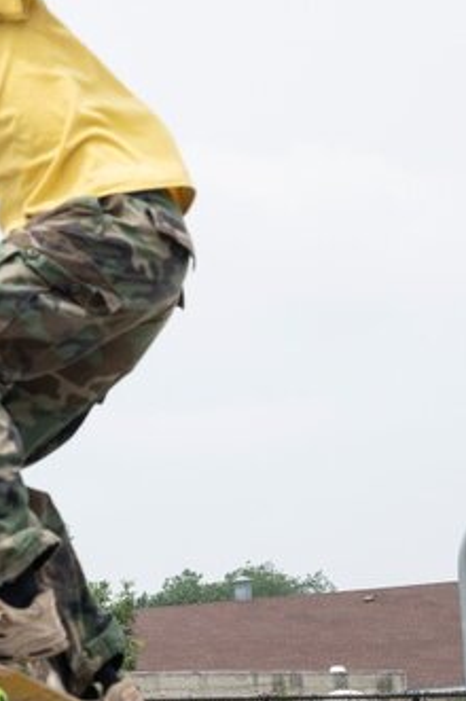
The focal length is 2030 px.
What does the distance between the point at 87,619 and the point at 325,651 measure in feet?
191

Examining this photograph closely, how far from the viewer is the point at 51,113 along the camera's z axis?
4937 mm

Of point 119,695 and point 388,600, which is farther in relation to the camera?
point 388,600

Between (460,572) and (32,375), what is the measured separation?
40.0 ft

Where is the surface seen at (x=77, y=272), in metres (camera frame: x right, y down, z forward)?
(-0.36, -0.18, 4.72)

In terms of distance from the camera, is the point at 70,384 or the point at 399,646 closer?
the point at 70,384

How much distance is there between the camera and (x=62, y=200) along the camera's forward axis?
4835 mm

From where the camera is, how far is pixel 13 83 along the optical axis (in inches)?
195

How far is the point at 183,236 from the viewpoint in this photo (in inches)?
193

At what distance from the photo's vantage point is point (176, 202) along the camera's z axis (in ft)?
16.4

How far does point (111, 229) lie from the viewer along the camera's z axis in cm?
476

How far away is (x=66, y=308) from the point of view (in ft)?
15.6

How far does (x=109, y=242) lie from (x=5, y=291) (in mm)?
267

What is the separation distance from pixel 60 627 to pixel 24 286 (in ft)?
2.78

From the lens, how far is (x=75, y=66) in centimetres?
503

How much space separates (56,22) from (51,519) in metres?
1.25

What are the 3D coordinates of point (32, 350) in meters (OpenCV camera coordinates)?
(-0.47, 0.00, 4.80)

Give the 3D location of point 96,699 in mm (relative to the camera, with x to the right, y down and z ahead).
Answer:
(-362, 924, 5332)

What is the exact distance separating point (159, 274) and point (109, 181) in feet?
0.82

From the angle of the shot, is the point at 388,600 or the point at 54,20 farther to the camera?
the point at 388,600

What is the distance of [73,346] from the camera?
190 inches
